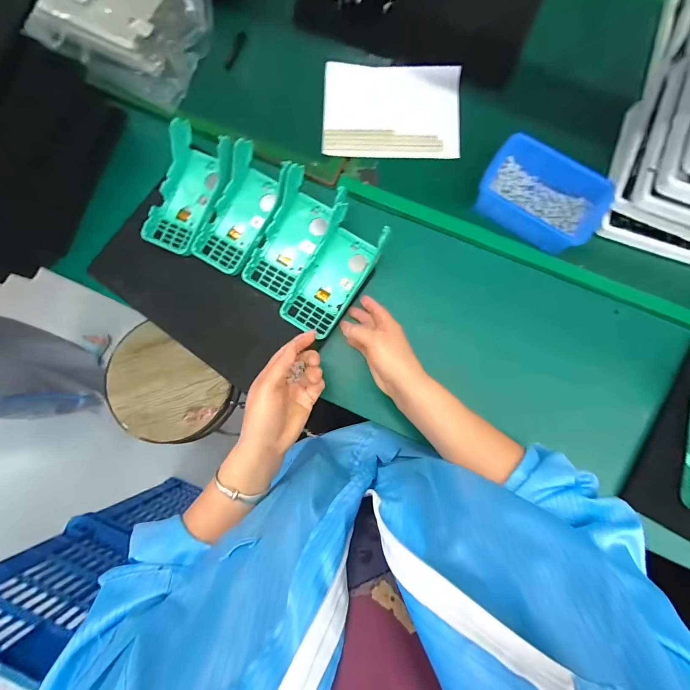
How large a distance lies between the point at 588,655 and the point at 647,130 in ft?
1.83

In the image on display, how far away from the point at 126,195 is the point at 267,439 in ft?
1.54

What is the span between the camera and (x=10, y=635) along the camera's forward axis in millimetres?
475

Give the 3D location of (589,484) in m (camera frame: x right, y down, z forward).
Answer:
(0.232, 0.132, 0.311)

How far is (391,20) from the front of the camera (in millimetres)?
510

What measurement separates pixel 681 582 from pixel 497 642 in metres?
0.69

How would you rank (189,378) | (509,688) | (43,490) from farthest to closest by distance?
(43,490)
(189,378)
(509,688)

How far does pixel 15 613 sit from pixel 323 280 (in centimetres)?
69.3

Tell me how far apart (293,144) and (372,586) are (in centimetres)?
54.0

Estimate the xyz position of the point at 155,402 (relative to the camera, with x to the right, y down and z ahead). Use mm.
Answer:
(-418, 126, 724)

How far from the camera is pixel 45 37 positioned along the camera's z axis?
1.619 ft

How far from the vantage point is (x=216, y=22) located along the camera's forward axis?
49.7 cm

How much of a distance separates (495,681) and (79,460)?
1.57 m

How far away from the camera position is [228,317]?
460 mm

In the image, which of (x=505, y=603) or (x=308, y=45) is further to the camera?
(x=308, y=45)

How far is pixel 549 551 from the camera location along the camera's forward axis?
8.72 inches

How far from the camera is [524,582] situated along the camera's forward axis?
0.21 metres

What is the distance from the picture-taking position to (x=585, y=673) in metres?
0.17

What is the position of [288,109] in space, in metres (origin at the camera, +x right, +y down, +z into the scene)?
(-0.084, -0.352, 0.491)

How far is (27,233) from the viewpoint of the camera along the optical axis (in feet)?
1.47

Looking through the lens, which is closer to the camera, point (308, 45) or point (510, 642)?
point (510, 642)

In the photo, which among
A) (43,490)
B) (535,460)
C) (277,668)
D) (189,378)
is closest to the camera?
(277,668)

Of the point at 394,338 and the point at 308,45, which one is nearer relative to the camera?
the point at 394,338
